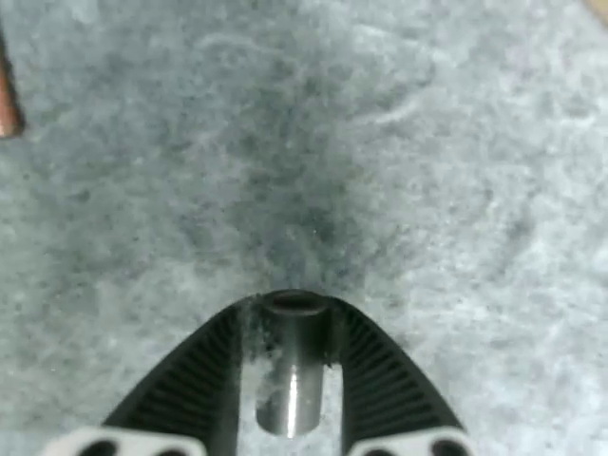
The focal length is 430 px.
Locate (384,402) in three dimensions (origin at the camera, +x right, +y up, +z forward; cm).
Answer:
(1.4, -3.6, 9.0)

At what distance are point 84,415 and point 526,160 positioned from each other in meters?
0.163

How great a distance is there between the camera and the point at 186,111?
131mm

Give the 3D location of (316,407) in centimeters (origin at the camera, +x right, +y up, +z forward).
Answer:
(0.0, -4.7, 11.4)

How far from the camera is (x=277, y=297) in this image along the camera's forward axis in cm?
11.4

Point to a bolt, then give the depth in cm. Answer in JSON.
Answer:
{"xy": [9, 95], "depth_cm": 13.0}

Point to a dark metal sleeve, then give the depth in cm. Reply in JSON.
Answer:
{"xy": [290, 379], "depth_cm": 10.9}

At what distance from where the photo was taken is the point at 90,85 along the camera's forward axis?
0.130 m

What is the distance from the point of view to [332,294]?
0.135 m

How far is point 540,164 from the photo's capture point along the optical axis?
0.131 m

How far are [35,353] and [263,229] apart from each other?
0.085 metres

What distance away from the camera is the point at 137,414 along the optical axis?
0.078 m

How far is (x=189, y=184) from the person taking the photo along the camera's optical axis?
0.133 metres

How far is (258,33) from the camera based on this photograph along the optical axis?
128 mm

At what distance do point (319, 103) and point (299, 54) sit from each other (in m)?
0.015

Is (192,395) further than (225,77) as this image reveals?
No

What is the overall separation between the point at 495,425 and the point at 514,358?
0.023 meters

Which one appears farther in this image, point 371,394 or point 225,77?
point 225,77
